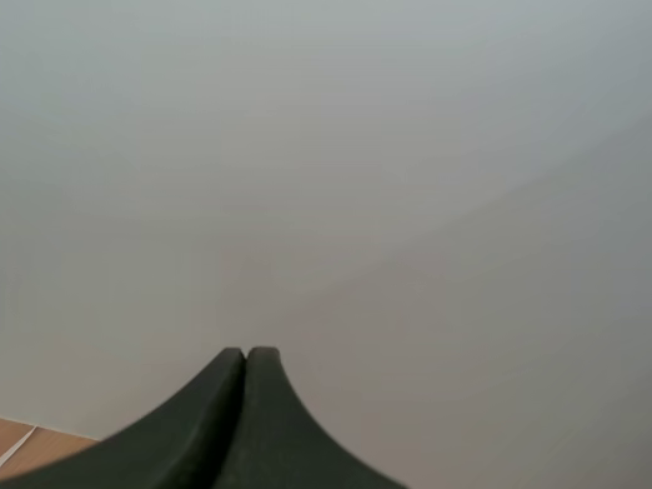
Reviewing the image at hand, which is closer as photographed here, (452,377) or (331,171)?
(331,171)

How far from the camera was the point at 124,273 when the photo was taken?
0.556 metres

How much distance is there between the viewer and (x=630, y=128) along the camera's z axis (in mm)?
441

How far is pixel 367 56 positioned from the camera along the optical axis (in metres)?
0.454

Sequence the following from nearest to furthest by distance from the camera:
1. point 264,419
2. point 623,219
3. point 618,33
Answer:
point 264,419, point 618,33, point 623,219

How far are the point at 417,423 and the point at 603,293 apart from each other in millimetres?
237

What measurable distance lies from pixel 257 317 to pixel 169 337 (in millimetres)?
117

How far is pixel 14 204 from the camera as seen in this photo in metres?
0.552

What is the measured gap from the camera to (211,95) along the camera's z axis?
0.483 metres

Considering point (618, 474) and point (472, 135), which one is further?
point (618, 474)

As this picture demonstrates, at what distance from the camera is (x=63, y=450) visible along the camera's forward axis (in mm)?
601

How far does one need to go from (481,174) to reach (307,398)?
1.025ft

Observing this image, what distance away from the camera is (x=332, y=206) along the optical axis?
0.498 metres

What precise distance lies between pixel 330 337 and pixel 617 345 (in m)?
0.289

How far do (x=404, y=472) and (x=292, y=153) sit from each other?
1.269 feet

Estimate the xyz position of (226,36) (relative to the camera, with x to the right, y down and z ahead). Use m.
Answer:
(-0.097, -0.203, 0.465)

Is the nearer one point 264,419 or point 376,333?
point 264,419

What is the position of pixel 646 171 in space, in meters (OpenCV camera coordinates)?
(0.291, -0.066, 0.448)

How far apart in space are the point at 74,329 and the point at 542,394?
21.59 inches

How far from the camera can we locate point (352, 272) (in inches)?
20.21

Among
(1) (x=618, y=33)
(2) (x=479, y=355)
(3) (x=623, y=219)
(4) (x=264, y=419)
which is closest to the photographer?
(4) (x=264, y=419)

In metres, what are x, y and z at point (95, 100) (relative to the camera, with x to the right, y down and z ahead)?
(-0.246, -0.154, 0.501)

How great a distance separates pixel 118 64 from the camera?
486mm
